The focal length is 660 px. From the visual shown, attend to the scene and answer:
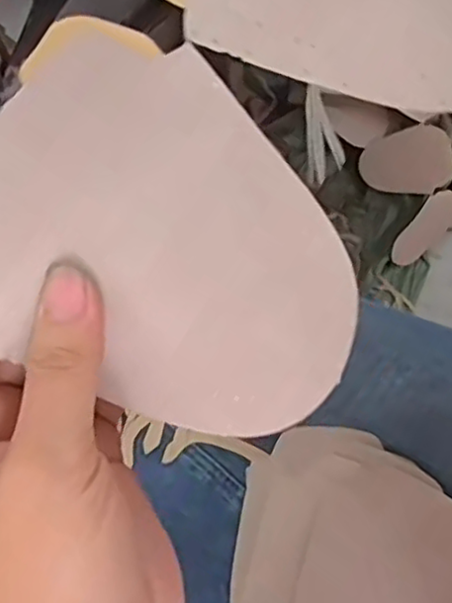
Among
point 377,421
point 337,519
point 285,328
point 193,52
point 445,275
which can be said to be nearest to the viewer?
point 193,52

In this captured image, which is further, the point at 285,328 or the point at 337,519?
the point at 337,519

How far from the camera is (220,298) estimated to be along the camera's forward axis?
0.209m

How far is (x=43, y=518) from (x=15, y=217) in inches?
2.84

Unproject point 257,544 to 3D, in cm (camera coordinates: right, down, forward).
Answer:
(2.0, 14.6, 42.6)

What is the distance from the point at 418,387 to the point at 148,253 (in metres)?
0.288

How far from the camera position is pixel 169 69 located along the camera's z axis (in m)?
0.190

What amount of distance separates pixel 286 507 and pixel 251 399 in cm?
22.3

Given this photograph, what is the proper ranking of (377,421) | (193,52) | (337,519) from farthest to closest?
(377,421) → (337,519) → (193,52)

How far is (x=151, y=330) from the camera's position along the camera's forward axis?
201 millimetres

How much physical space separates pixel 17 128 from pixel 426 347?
354 mm

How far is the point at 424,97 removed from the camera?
21.5cm

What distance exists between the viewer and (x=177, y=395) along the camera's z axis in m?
0.206

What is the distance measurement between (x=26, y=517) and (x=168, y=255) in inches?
3.11

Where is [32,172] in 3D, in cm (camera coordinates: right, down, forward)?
(-4.9, -3.3, 16.9)

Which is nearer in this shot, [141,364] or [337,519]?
[141,364]

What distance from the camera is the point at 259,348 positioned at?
0.216 metres

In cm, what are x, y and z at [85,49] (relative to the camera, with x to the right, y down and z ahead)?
(-3.7, -6.8, 17.2)

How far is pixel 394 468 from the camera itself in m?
0.406

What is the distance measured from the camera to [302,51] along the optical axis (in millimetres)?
204

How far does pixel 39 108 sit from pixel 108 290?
0.054 meters

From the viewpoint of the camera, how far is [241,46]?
0.656 ft
